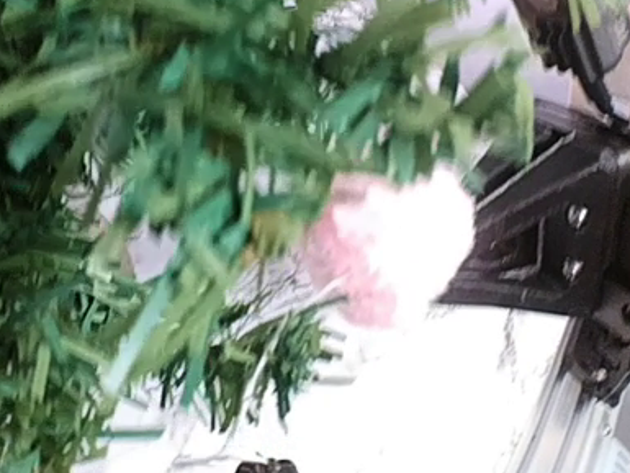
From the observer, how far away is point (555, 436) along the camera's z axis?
375 mm

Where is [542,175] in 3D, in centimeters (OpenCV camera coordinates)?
(7.6, -1.9, 17.4)

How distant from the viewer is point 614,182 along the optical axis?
0.553 ft

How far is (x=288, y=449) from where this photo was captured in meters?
0.288

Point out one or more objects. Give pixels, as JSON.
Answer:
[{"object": "branches", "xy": [56, 120]}]

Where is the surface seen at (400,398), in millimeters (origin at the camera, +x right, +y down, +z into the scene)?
(54, 102, 335)

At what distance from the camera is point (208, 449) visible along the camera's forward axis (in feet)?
0.881

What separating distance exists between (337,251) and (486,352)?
280mm

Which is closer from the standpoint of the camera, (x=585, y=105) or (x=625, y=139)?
(x=625, y=139)

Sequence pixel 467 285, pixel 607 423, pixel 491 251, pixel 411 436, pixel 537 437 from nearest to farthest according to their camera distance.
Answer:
1. pixel 467 285
2. pixel 491 251
3. pixel 411 436
4. pixel 537 437
5. pixel 607 423

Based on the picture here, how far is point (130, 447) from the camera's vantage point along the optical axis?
251 mm

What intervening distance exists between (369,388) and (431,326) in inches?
2.93

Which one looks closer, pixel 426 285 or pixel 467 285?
pixel 426 285

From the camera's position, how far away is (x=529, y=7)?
0.167 meters

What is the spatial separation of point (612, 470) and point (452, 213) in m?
0.359

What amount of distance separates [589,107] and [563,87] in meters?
0.015

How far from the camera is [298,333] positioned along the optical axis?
0.388 feet

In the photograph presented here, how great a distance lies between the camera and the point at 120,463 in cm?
24.5
